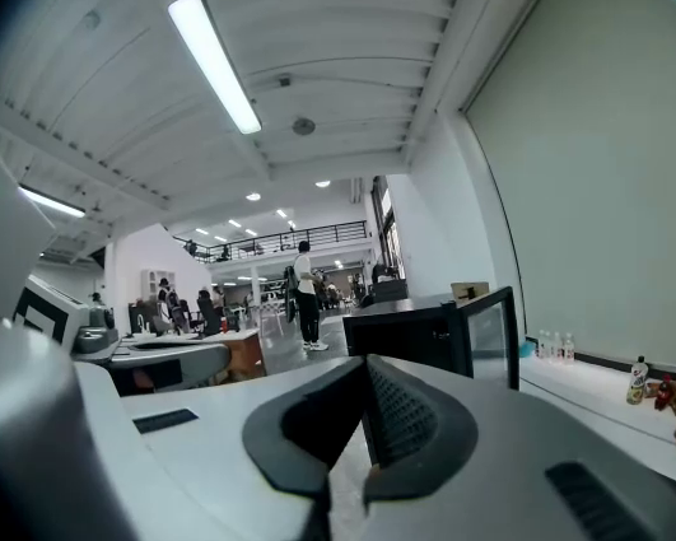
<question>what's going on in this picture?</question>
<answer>a wide-angle view from a gripper in a big white indoor space, with a black box-like appliance with its door open, bottles on a ledge to the right, and people in the background.</answer>
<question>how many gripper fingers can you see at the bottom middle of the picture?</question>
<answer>two gripper fingers</answer>
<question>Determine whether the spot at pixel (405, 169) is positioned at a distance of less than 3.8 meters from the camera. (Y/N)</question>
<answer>Y.</answer>
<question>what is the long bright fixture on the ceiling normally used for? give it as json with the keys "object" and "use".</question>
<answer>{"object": "ceiling light", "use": "lighting up a room"}</answer>
